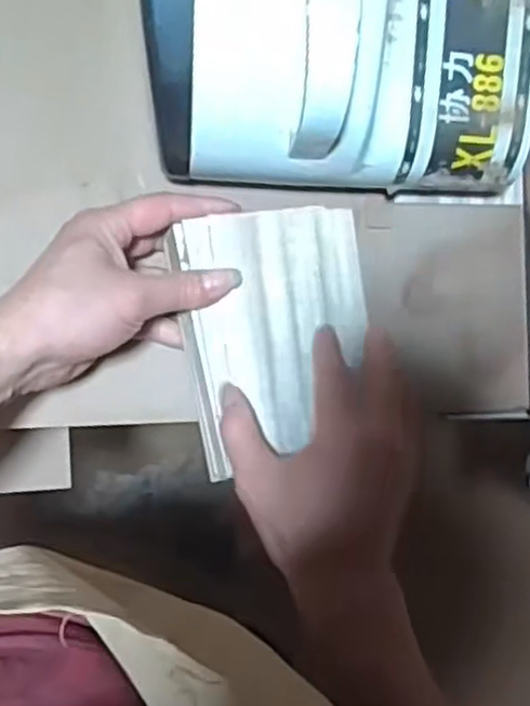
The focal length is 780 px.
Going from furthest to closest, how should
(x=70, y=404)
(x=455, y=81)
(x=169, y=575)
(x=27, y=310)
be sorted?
(x=169, y=575)
(x=70, y=404)
(x=455, y=81)
(x=27, y=310)

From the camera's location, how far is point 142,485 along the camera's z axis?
1.382 metres

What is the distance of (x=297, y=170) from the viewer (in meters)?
0.484

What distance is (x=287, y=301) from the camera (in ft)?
1.625

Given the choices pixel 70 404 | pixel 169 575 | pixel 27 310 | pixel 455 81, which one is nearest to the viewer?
pixel 27 310

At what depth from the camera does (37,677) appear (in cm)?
30.4

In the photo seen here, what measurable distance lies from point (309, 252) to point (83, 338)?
0.159 metres

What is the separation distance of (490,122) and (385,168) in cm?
6.9

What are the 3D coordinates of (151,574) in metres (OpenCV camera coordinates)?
(-0.157, 0.309, 1.068)

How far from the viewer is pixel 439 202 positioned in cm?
57.5

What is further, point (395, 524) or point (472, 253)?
point (472, 253)

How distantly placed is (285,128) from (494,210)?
0.196 meters

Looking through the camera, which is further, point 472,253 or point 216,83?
point 472,253

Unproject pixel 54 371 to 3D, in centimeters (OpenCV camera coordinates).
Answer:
(-11.9, 1.1, 44.4)

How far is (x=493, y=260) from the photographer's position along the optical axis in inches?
22.71

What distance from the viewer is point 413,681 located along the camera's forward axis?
0.424 meters

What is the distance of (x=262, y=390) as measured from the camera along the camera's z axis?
478 mm

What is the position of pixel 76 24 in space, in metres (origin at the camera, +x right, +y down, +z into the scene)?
(-0.131, -0.227, 0.557)

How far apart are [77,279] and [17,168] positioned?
14.7 centimetres

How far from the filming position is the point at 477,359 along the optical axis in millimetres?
558

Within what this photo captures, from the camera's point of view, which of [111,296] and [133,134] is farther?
[133,134]

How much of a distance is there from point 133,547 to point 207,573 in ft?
0.371

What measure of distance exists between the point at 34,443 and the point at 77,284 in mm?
245
